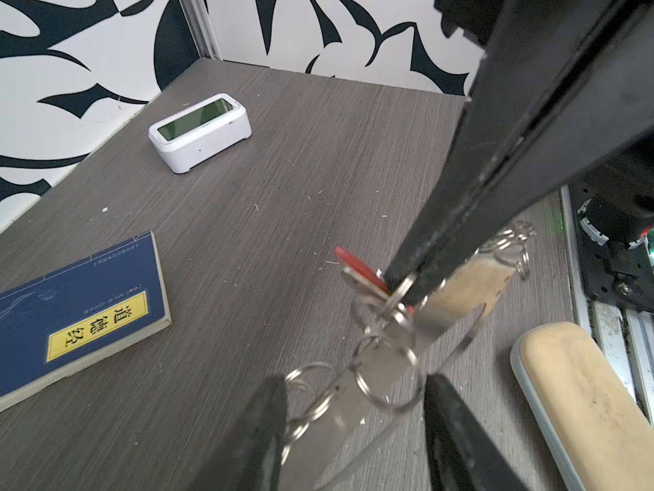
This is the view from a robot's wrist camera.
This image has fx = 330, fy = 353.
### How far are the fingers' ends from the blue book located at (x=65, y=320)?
39.1 centimetres

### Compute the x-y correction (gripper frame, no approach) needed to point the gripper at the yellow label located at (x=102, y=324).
left by 25.5 centimetres, down by 16.3 centimetres

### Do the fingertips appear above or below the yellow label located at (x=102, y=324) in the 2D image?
below

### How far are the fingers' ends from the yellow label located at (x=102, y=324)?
35.9 centimetres

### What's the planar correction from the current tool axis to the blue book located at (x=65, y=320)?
left by 29.6 centimetres, down by 16.2 centimetres

